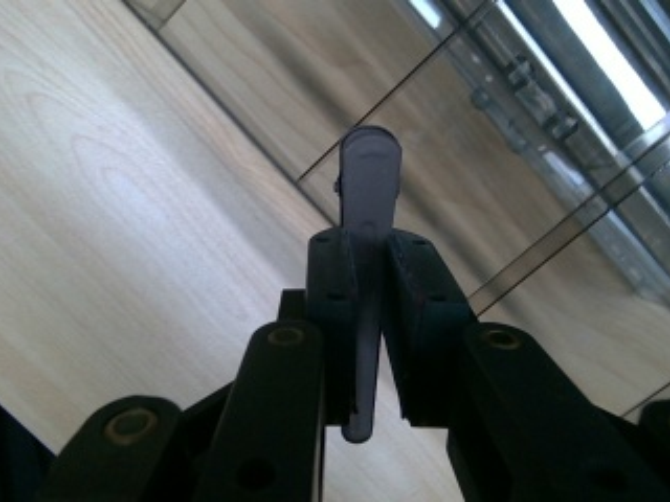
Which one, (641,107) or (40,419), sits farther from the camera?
(40,419)

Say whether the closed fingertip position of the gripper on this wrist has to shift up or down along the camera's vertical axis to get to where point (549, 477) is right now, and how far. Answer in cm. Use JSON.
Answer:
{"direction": "down", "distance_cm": 1.7}

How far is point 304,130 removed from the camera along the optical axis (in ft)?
0.729

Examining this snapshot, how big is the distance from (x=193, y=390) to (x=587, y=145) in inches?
9.31

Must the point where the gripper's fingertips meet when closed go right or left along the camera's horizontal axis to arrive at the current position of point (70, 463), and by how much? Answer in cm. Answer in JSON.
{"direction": "left", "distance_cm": 3.8}

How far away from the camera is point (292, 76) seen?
21.9cm

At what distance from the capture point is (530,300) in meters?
0.232

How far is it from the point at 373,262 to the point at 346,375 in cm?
2.6

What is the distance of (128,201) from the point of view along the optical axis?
23.0 centimetres

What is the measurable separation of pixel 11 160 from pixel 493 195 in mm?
243

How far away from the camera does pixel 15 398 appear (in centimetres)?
24.6

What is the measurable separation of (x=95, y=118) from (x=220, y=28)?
3.02 inches

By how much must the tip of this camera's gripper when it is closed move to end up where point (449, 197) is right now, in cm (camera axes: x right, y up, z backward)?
(4.9, 3.3, -11.3)

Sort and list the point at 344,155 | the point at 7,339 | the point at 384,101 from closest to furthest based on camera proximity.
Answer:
the point at 344,155 → the point at 384,101 → the point at 7,339

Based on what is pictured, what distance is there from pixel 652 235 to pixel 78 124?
29.2 cm

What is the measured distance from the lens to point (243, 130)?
0.223m

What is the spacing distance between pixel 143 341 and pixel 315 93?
6.15 inches

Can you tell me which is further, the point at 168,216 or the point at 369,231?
the point at 168,216

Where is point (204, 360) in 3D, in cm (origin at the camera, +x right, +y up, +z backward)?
(-6.9, -5.8, -24.0)

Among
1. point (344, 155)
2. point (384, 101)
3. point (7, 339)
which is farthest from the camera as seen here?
point (7, 339)

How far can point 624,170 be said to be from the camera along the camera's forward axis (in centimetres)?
22.4

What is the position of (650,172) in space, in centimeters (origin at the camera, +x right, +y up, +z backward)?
(15.5, 3.9, -22.3)

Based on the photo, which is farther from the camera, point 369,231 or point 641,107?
point 641,107

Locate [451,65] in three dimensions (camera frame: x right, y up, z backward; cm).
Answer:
(5.5, 8.8, -21.7)

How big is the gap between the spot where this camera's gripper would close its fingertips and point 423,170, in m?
0.126

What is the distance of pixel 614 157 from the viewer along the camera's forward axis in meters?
0.223

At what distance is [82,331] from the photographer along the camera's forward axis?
0.240 metres
